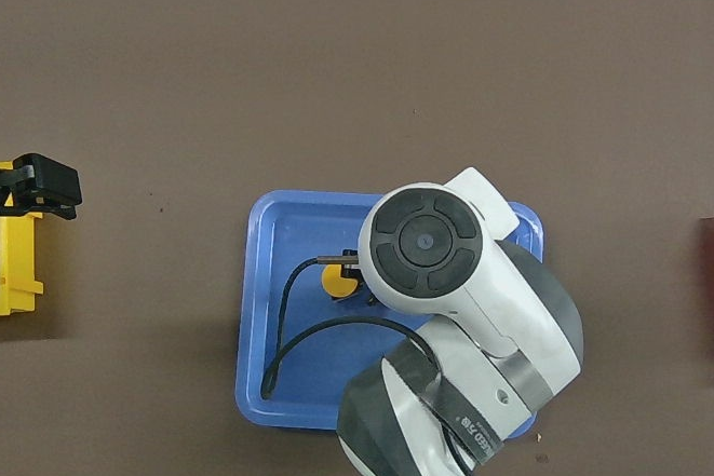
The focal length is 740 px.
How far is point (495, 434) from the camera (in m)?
0.48
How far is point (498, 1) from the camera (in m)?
0.89
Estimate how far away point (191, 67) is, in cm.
88.6
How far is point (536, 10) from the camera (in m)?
0.89
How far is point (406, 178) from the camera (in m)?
0.88
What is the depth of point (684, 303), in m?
0.85
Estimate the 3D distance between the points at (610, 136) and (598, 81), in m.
0.07
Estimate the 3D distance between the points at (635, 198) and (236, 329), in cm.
49.1
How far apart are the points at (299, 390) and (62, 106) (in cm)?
44.2
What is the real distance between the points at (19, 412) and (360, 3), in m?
0.62
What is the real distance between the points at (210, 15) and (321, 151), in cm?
21.4
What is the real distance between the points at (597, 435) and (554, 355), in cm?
41.0
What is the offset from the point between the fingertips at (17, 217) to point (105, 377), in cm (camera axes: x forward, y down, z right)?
22.0, 16.5, -1.5
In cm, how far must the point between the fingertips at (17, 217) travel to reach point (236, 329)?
28.4
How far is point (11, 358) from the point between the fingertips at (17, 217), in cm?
28.9
